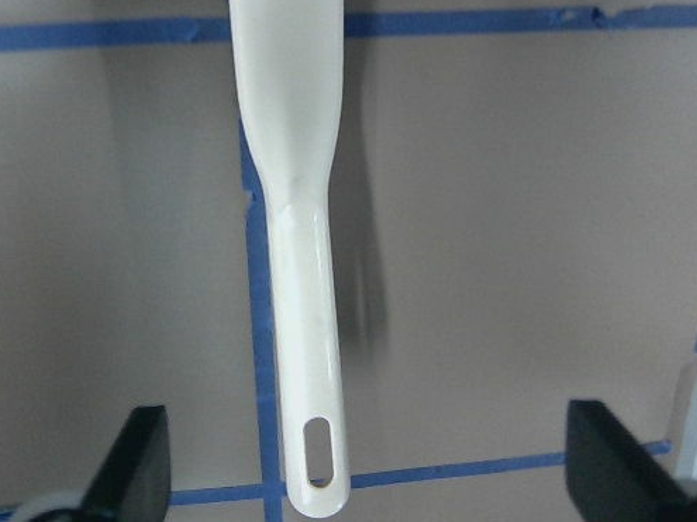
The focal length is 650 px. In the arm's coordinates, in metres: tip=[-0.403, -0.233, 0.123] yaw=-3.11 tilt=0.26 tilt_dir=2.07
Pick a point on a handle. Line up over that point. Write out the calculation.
Handle: at (297, 227)
Going straight down, the gripper lands at: (314, 251)
Error right in the picture ≈ -0.007 m
Error up in the picture ≈ 0.010 m
Picture right, in the arm's axes = (cos(yaw), sin(yaw)) = (cos(-3.11), sin(-3.11)) = (-1.000, -0.032)
Picture up, in the arm's axes = (-sin(yaw), cos(yaw)) = (0.032, -1.000)
Move = error right × picture right + error up × picture up = -0.007 × (-1.000, -0.032) + 0.010 × (0.032, -1.000) = (0.007, -0.010) m
Target = tip + move = (-0.403, -0.233) + (0.007, -0.010) = (-0.396, -0.243) m
Distance to move = √(0.007² + (-0.010)²) = 0.012 m
Lined up to begin with (within 0.02 m)? 0.012 < 0.02, so yes
